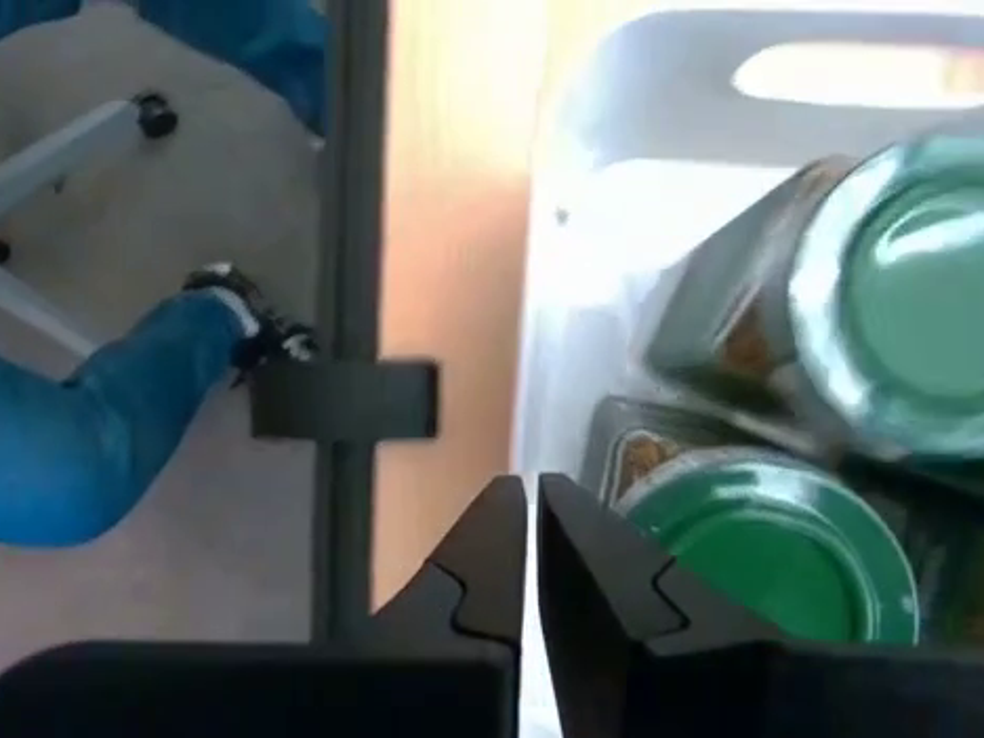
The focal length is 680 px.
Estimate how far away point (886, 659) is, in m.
0.04
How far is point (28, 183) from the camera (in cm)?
93.9
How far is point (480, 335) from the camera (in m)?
0.21
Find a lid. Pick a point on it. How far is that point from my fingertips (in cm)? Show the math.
Where the fingertips would meet: at (527, 498), depth ≈ 10.9 cm
Lid: at (764, 526), depth ≈ 10.1 cm
Ahead = object depth − fingertip depth = 10.1 − 10.9 = -0.8 cm
Right of the fingertips ≈ 3.5 cm
Down from the fingertips ≈ 0.3 cm
Straight-line distance = √(ahead² + right² + down²) = √((-0.8)² + 3.5² + 0.3²) = 3.6 cm
